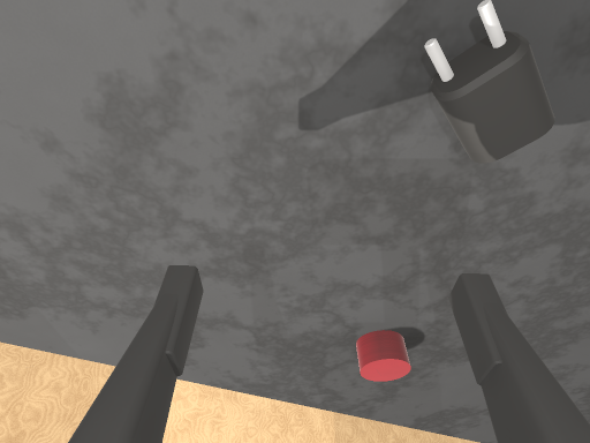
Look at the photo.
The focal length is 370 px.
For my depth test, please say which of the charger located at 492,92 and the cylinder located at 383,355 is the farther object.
The cylinder is deeper.
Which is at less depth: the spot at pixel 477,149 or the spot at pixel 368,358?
It looks like the spot at pixel 477,149 is nearer.
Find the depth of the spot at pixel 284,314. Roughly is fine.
Approximately 0.27 m.
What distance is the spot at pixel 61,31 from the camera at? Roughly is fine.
About 0.14 m from the camera.
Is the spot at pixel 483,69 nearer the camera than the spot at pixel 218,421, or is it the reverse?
The spot at pixel 483,69.
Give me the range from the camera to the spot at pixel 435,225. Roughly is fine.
Approximately 0.21 m.
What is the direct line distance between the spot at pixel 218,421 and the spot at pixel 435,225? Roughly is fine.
Close to 0.34 m.
